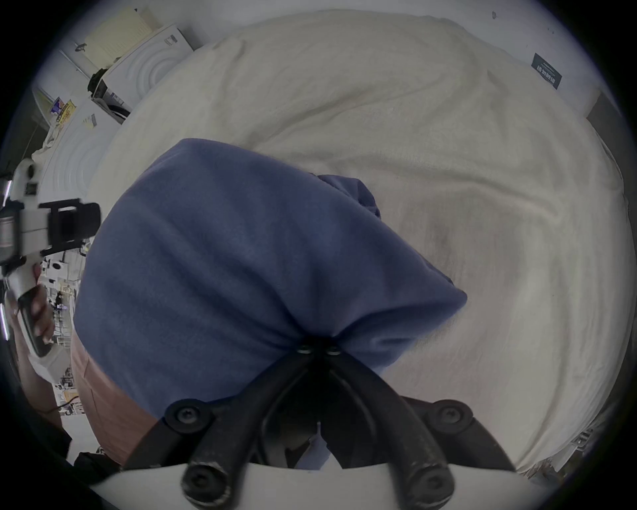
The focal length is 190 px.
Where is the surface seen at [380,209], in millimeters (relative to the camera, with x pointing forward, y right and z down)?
(95, 33, -24)

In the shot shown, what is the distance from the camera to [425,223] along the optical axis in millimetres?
89

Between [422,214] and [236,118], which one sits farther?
[236,118]

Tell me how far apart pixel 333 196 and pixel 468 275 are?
3.35 inches

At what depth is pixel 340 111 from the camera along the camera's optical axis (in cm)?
10.9

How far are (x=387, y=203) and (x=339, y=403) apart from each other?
0.101 m

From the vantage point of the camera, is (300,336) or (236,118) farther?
(236,118)

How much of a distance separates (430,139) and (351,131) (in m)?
0.053

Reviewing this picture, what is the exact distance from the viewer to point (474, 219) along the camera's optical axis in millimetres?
83

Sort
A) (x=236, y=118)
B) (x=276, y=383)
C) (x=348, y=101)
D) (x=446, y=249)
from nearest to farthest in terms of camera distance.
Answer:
(x=276, y=383) → (x=446, y=249) → (x=348, y=101) → (x=236, y=118)

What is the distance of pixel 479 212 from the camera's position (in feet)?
0.272

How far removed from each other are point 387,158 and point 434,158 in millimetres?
31

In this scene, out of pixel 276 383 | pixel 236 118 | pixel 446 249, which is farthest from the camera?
pixel 236 118

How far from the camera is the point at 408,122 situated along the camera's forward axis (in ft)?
0.322

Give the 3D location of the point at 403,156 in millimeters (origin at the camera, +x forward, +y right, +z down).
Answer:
(95, 51, -59)

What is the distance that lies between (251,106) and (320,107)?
7.1cm

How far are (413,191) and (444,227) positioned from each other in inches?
1.02

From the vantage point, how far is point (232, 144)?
0.403ft

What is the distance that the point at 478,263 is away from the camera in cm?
8.0

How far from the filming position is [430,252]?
86 millimetres

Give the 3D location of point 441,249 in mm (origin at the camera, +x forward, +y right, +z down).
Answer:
(85, 65, -3)

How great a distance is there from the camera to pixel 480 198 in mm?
83
